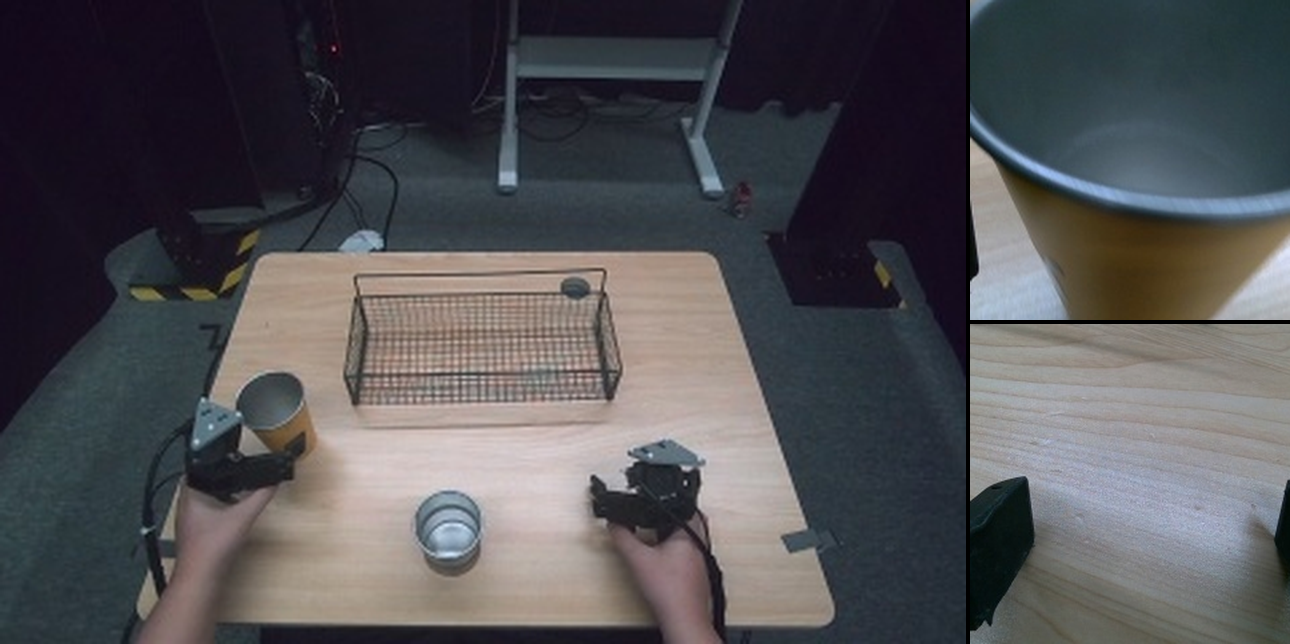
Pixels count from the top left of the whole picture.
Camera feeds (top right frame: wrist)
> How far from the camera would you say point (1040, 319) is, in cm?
Point (1040, 319) sits about 15 centimeters away.
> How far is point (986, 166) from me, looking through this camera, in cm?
20 centimeters, roughly.
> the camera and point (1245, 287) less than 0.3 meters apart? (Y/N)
Y
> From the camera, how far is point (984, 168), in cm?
Maybe 20 centimeters.
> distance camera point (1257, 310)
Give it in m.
Estimated at 0.16 meters.
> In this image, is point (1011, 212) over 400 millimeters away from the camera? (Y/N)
N
